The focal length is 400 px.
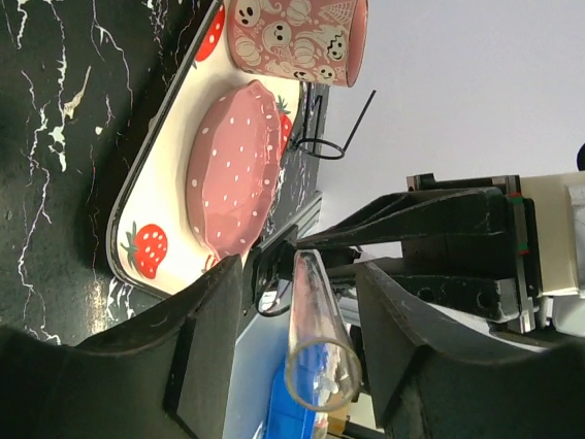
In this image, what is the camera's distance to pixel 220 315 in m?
0.106

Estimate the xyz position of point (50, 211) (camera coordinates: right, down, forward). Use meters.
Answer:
(-0.142, -0.005, 0.239)

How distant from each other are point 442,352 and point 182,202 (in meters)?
0.333

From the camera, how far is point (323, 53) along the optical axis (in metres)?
0.351

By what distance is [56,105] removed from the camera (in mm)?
227

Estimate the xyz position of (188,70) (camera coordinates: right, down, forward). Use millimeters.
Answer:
(-80, -115, 311)

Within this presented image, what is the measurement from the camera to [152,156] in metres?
0.310

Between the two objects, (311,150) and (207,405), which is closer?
(207,405)

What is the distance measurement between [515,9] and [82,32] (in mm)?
787

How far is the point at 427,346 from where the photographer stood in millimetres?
68

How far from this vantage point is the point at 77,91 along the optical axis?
0.238 metres

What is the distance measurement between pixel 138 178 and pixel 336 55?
0.197m

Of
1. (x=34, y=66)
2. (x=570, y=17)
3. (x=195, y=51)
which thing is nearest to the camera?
(x=34, y=66)

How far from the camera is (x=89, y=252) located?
277 millimetres

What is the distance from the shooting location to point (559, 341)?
45.2cm

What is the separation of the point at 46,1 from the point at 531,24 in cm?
81.6

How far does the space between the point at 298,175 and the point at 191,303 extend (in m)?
0.654

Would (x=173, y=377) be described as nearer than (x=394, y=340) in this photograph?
Yes

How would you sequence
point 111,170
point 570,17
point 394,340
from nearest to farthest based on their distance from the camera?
point 394,340 → point 111,170 → point 570,17

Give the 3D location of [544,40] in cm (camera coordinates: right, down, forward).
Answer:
(47.4, -33.7, 72.8)

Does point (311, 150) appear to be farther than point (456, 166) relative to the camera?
No

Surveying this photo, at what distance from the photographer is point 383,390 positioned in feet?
0.328

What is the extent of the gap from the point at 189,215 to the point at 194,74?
12.5cm
